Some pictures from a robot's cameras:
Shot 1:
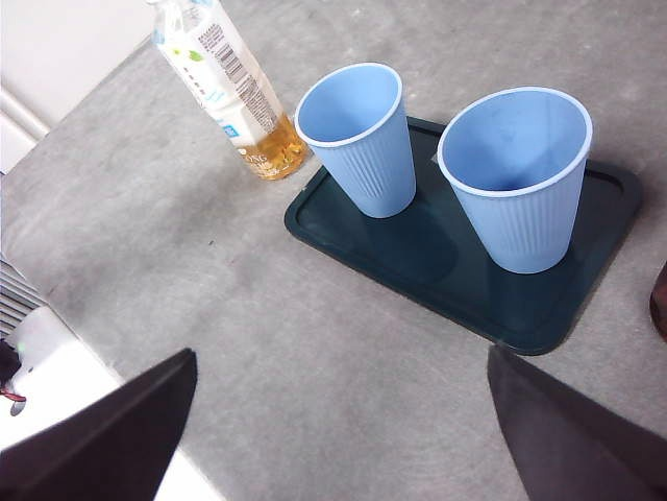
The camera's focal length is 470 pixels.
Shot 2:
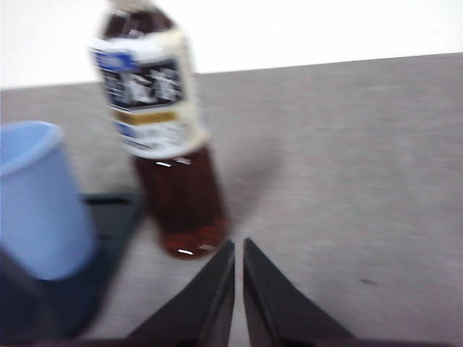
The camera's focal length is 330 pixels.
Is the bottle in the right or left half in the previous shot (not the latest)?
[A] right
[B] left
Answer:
B
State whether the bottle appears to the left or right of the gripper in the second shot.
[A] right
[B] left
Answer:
B
